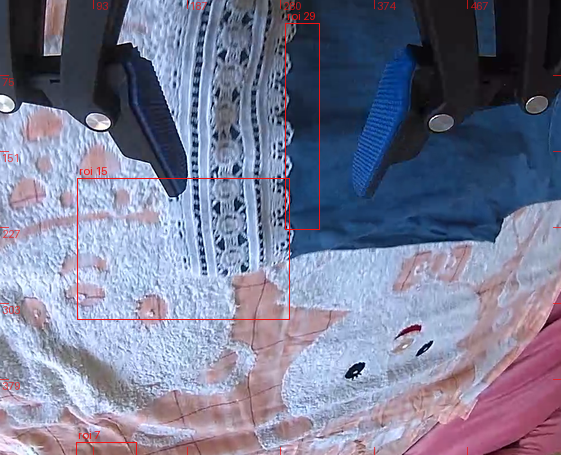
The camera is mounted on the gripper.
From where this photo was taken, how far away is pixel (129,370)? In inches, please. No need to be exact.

9 in

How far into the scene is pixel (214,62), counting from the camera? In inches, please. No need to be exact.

6 in

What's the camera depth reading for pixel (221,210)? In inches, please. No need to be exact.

7 in

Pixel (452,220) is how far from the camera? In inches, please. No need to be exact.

10 in

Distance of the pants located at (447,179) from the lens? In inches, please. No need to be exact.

9 in

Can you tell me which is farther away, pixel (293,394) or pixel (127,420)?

Pixel (293,394)

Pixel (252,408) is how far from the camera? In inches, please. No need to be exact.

13 in

